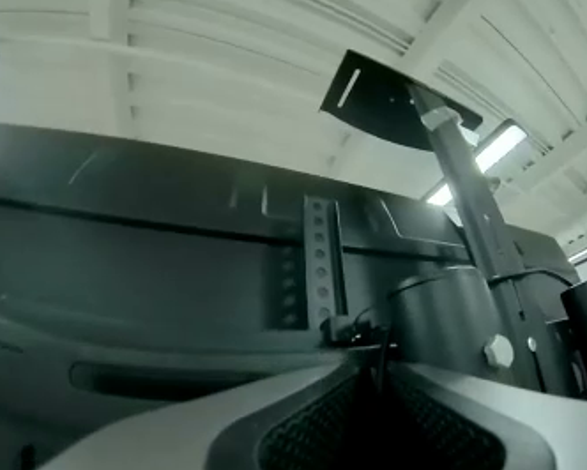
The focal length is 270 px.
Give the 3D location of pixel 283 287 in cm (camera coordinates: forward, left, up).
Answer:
(21.8, 0.9, -4.2)

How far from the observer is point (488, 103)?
4.340 feet

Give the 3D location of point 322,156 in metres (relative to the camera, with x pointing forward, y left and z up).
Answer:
(1.892, -0.196, 0.572)

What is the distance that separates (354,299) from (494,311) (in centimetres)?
14.0

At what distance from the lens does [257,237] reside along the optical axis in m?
0.241

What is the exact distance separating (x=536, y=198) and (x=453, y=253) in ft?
9.630

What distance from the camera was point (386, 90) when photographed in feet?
1.099

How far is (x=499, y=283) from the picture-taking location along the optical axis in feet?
0.530

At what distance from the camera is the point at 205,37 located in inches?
47.56

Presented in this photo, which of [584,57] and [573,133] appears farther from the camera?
[573,133]

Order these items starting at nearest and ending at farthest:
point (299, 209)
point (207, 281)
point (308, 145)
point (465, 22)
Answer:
point (207, 281), point (299, 209), point (465, 22), point (308, 145)

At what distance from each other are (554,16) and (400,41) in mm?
927

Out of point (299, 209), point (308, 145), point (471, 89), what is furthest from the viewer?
point (308, 145)

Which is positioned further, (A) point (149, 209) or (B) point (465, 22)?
(B) point (465, 22)

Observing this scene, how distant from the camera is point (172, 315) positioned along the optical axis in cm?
18.5

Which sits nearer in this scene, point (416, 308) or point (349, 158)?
point (416, 308)

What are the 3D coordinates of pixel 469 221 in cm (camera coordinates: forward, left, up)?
(19.3, -14.8, 1.2)

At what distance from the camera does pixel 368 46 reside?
3.875 ft

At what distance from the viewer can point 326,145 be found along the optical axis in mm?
1805

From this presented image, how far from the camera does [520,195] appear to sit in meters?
1.890

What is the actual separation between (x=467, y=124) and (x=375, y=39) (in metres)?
1.136

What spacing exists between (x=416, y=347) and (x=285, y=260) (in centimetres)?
14.9

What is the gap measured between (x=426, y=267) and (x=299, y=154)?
1.730m
